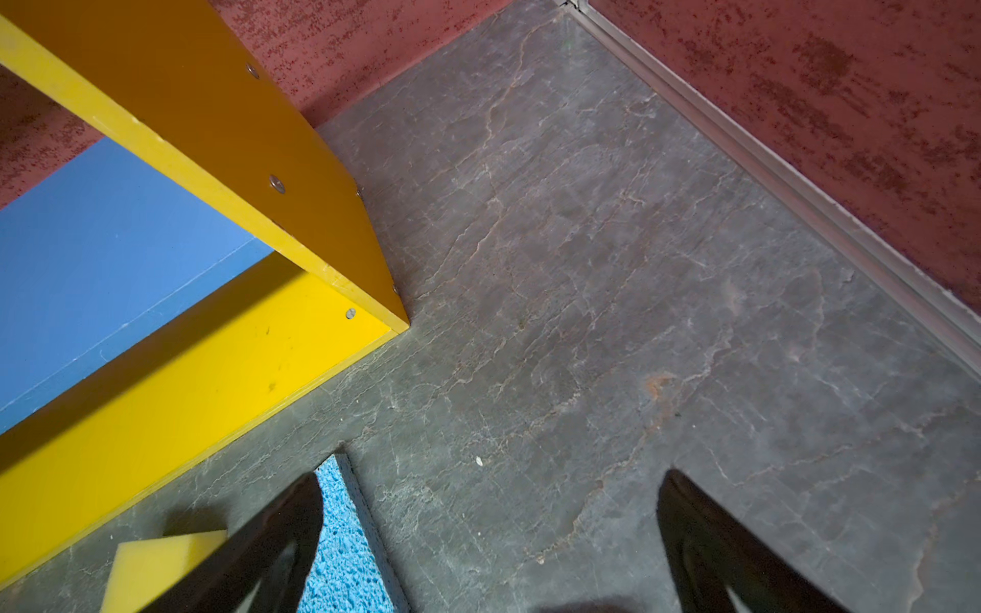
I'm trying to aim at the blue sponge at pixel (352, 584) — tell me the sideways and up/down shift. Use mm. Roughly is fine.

left by 85 mm, then down by 163 mm

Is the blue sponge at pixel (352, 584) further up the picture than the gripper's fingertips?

no

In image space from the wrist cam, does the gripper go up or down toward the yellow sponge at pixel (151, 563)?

down

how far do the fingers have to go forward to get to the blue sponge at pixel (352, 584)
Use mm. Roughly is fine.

59 mm

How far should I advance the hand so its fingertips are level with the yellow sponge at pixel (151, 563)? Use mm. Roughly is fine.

79 mm

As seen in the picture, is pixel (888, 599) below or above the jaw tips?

below

